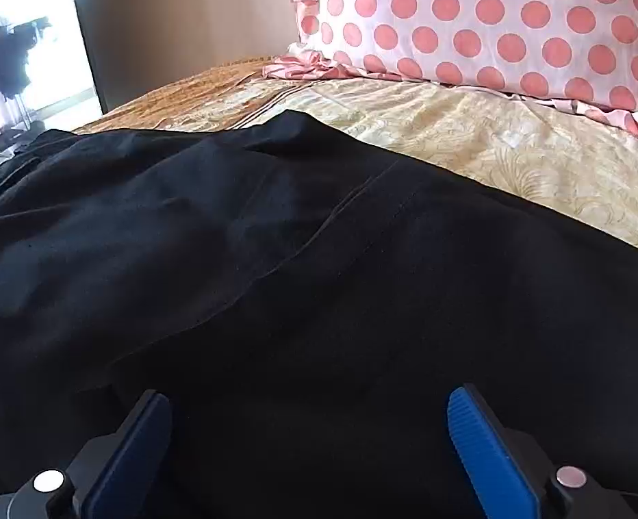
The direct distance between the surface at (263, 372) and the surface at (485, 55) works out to 373mm.
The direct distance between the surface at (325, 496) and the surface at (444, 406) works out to 44mm.
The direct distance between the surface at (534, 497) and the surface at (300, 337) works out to 96mm.
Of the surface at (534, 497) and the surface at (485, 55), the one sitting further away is the surface at (485, 55).
